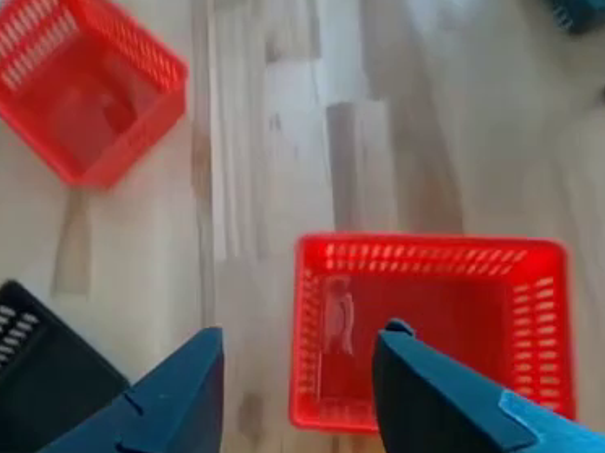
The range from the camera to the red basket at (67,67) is 42.4 cm.
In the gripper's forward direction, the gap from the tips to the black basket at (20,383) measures 22.4 cm.
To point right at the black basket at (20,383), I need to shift 17.6 cm left and 16.1 cm down.
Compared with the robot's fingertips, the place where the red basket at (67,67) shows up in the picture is higher.
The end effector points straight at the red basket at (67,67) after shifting 16.0 cm left and 5.2 cm up.
